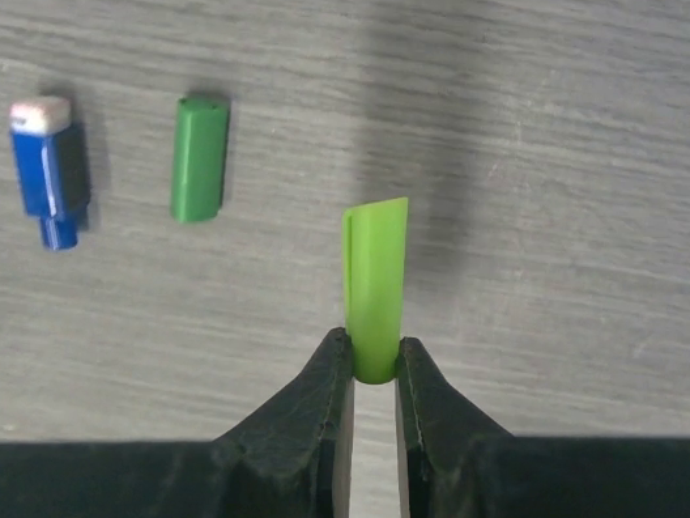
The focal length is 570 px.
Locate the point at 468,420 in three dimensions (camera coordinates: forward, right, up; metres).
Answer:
(0.086, 0.019, -0.025)

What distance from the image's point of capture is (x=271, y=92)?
14.4 cm

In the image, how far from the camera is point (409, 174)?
0.148m

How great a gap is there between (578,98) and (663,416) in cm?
10.6

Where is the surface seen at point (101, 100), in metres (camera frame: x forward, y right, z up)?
(0.151, -0.062, 0.041)

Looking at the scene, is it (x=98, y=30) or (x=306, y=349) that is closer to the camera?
(x=98, y=30)

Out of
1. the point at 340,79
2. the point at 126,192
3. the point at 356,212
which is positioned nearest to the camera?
the point at 356,212

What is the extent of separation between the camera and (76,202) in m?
0.157

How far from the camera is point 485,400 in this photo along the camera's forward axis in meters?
0.177

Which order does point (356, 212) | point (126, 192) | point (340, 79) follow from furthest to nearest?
point (126, 192), point (340, 79), point (356, 212)

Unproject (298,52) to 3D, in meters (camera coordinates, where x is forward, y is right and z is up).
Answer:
(0.139, -0.011, 0.049)

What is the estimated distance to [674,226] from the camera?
14.4cm

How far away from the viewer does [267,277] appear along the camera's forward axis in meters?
0.168

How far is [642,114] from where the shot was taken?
0.437ft

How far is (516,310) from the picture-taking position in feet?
0.529

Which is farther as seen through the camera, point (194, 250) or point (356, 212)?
point (194, 250)

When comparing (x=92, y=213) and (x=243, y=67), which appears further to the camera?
(x=92, y=213)

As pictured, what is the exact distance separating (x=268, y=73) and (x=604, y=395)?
0.448ft

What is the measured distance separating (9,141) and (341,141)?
9.0cm

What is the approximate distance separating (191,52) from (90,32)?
0.025 m

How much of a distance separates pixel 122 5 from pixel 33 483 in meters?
0.133

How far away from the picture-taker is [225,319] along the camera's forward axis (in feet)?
0.580

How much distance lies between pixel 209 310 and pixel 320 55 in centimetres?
8.3
